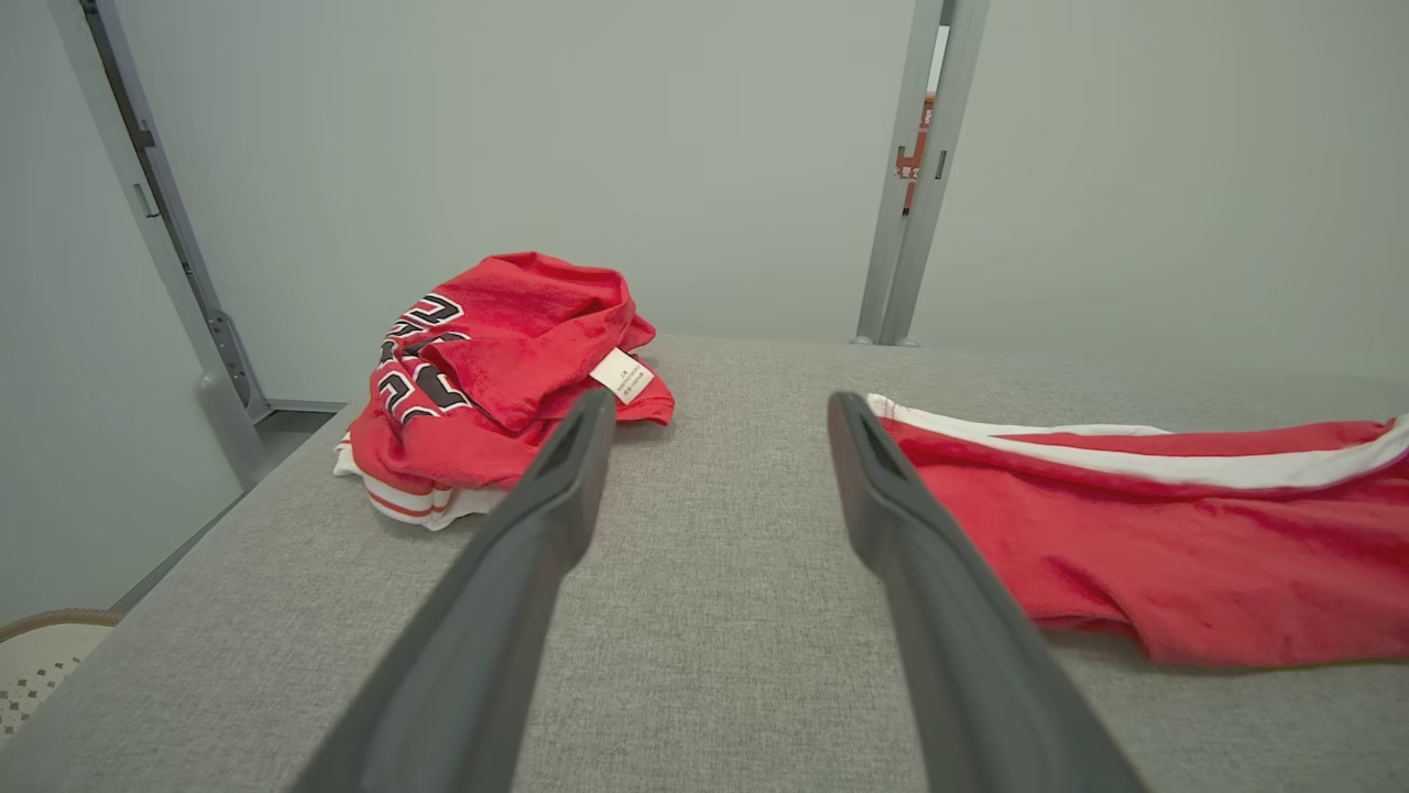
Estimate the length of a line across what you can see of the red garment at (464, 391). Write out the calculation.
Actual size ≈ 18.9 cm
Endpoints: (369, 492), (583, 267)
Apparent size = √((583 − 369)² + (492 − 267)²) = 311 px
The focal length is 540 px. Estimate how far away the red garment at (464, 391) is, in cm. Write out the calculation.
Distance from the camera = focal length × actual size ÷ apparent size = 540 × 18.9 ÷ 311 = 32.8 cm
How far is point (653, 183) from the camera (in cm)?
68.9
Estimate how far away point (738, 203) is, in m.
0.698
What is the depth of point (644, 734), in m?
0.191
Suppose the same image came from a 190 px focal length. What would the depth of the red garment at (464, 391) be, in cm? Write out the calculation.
Distance from the camera = focal length × actual size ÷ apparent size = 190 × 18.9 ÷ 311 = 11.5 cm
